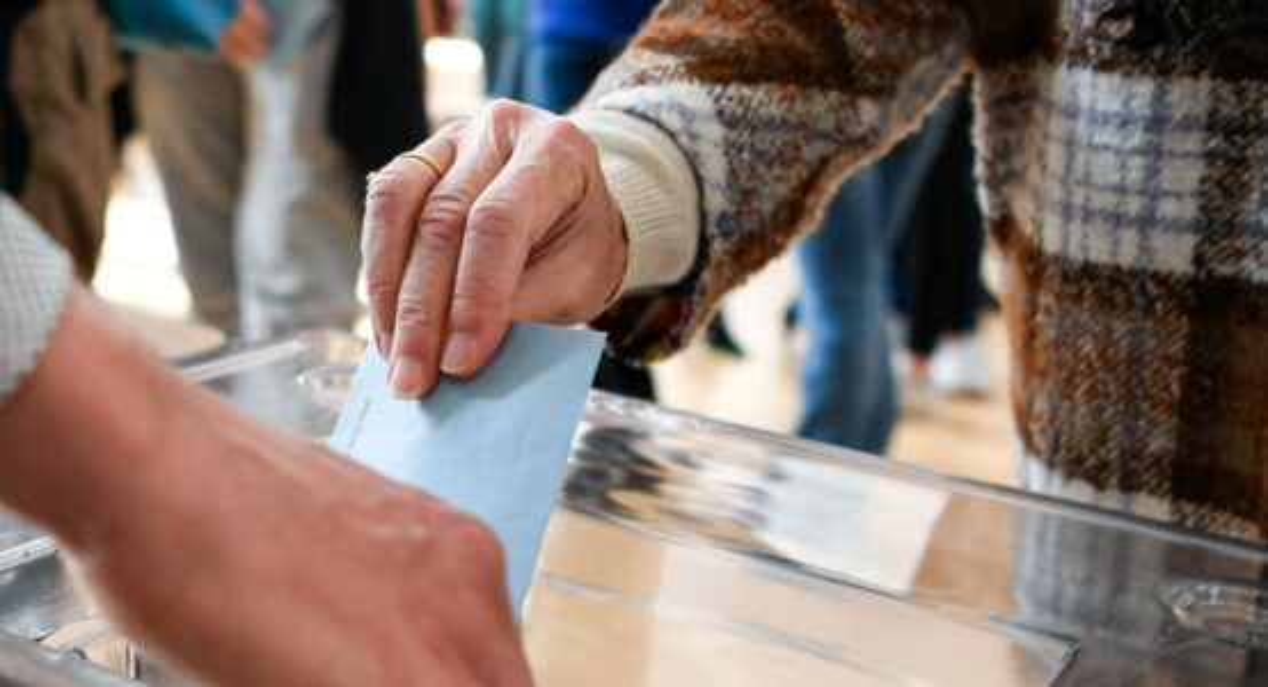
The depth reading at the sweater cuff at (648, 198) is 93.9 centimetres.
